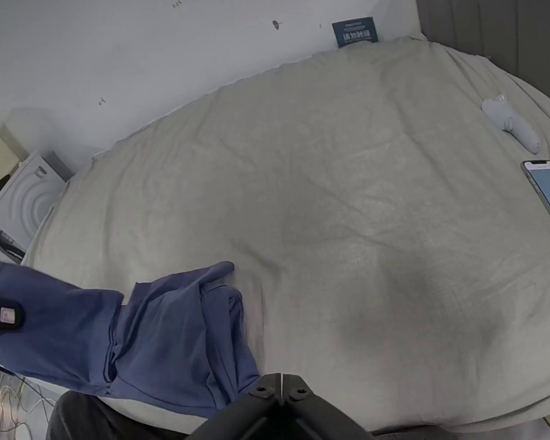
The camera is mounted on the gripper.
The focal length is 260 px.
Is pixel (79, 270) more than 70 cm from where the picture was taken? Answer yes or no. No
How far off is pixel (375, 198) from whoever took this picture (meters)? 0.305 m
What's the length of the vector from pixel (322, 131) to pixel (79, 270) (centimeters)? 60.9 cm
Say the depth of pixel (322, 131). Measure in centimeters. 44.5 cm
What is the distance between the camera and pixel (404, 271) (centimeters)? 23.2 cm
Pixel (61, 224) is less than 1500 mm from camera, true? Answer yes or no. Yes
